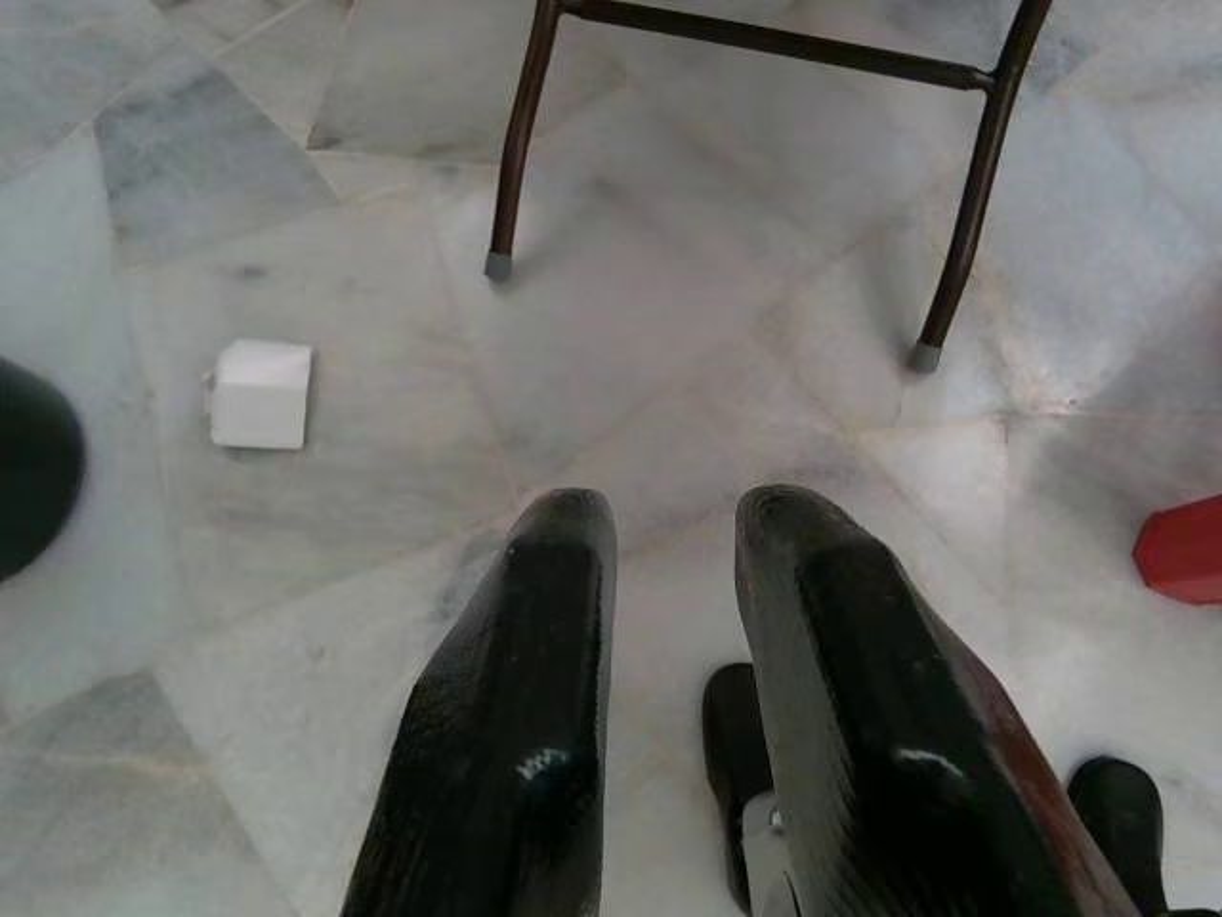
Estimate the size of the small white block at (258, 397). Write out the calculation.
Actual size ≈ 10.6 cm
Edge pixels: (253, 448), (264, 340)
Apparent size = √((264 − 253)² + (448 − 340)²) = 109 px
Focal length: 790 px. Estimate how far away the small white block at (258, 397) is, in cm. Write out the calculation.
Distance from the camera = focal length × actual size / apparent size = 790 × 10.6 / 109 = 76.8 cm
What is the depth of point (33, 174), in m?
0.838
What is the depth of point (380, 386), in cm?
74.5
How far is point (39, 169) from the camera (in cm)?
83.9
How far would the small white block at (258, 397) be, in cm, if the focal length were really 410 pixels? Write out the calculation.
Distance from the camera = focal length × actual size / apparent size = 410 × 10.6 / 109 = 39.9 cm
